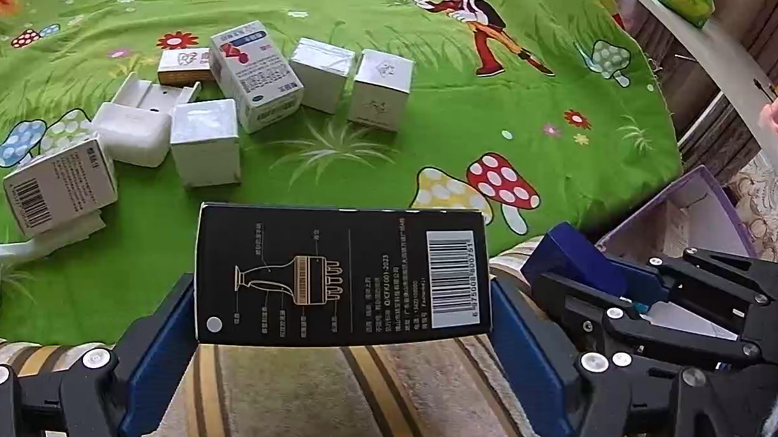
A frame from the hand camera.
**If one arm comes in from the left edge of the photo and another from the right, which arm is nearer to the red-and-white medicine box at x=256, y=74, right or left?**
Left

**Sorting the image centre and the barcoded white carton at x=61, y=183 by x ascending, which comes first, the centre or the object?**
The object

